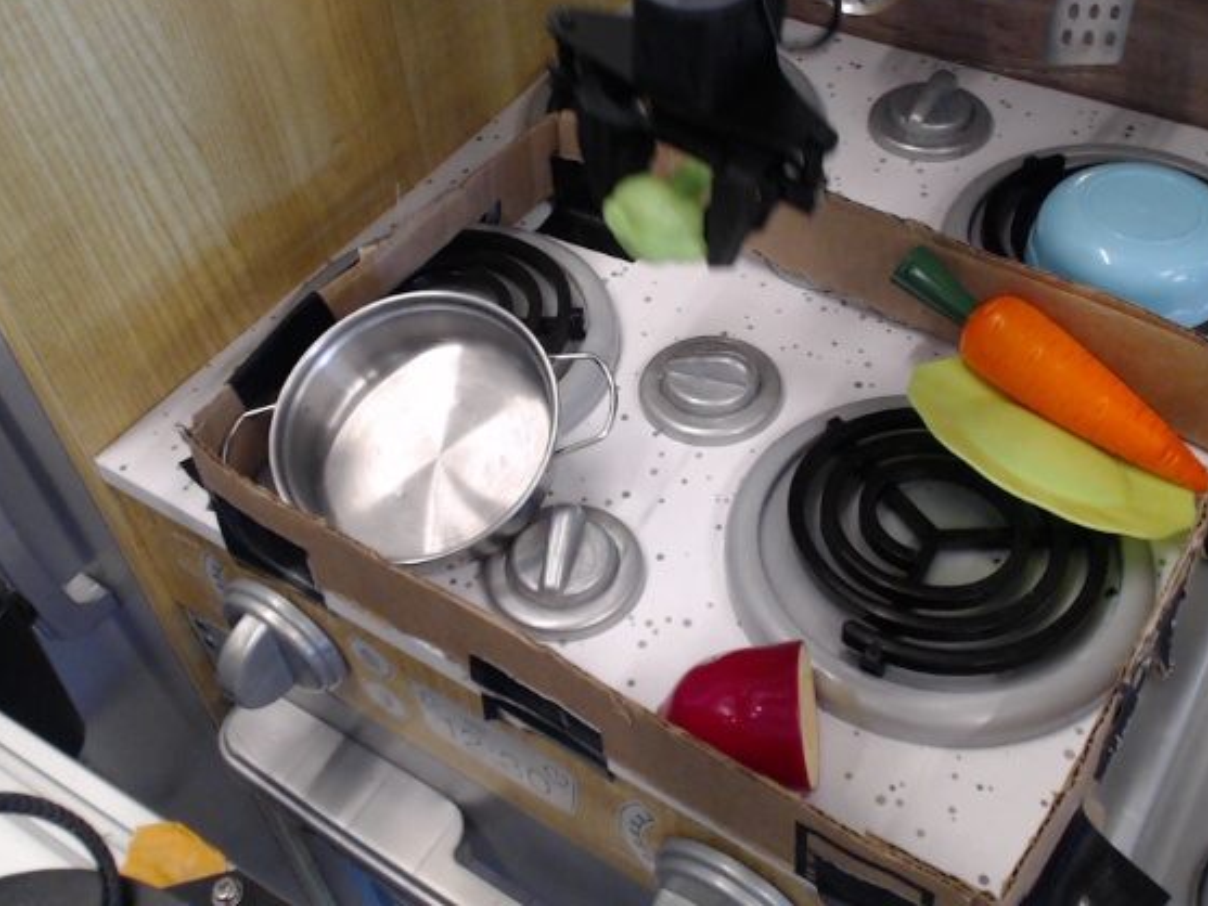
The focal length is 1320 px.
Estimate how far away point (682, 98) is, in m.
0.40
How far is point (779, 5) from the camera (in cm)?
40.3
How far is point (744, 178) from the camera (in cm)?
40.1
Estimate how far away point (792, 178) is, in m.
0.41
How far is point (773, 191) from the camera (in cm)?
41.2
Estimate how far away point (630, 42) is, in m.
0.41
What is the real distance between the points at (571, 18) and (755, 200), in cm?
8.3
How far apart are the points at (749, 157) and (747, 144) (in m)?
0.004
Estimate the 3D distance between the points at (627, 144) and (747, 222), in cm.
5.5
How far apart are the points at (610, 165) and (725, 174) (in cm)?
5.1
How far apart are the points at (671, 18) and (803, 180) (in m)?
0.07
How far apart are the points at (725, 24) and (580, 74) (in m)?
0.07
